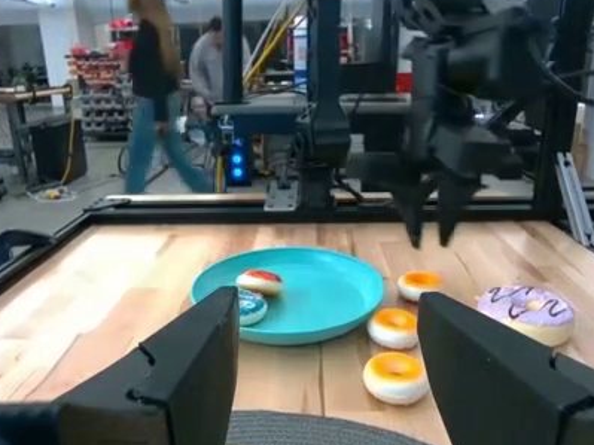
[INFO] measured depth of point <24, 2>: 4057 mm
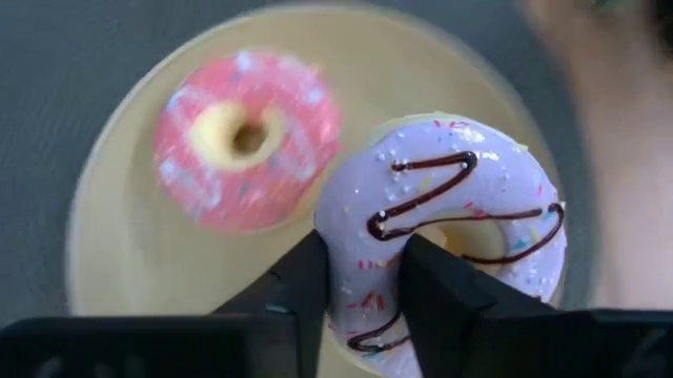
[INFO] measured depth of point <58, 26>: 192 mm
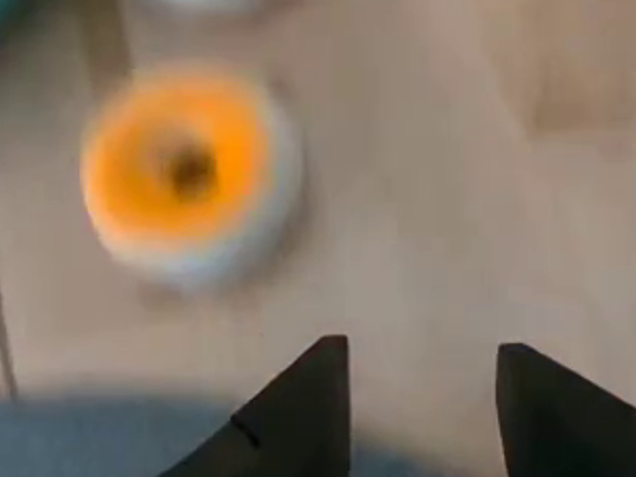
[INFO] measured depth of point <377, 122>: 182 mm
